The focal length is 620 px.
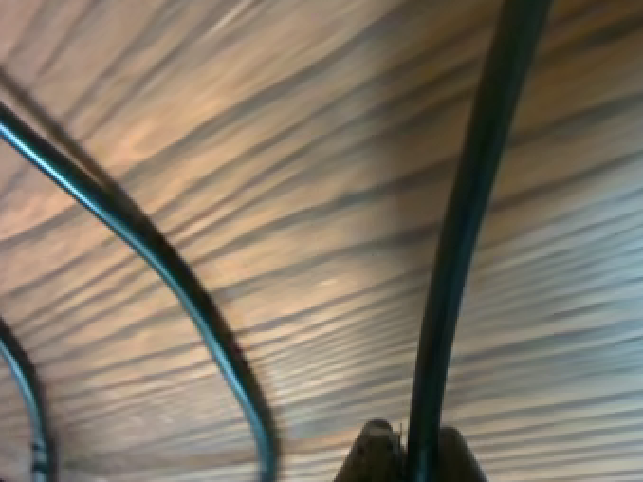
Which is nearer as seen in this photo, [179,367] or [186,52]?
[186,52]

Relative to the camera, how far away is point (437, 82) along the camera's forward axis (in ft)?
0.29

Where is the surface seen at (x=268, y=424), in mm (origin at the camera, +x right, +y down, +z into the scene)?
(-13, 47, 162)

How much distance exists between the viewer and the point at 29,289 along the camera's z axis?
0.17 m

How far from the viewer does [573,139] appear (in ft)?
0.27

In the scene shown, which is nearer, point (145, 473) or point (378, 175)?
point (378, 175)

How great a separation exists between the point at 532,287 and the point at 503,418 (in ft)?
0.12

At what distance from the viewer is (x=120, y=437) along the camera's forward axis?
202 millimetres

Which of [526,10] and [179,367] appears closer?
[526,10]

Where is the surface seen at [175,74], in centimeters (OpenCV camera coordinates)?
(-2.4, -2.8, 11.0)

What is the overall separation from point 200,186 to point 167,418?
86 mm

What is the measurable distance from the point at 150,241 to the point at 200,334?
2.6 centimetres

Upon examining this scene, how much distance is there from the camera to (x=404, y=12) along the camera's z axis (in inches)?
3.34

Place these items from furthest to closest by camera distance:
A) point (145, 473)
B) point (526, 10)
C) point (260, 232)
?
point (145, 473), point (260, 232), point (526, 10)

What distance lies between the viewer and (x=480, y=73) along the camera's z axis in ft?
0.28

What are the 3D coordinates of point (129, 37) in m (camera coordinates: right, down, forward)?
(-0.032, -0.034, 0.110)

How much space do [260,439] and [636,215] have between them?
0.11 metres

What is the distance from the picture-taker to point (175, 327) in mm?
155

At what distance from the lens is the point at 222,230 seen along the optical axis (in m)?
0.13

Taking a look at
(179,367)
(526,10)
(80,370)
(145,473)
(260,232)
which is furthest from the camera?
(145,473)

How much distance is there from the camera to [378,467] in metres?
0.08

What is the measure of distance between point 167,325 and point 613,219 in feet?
0.35

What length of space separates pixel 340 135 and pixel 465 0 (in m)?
0.03
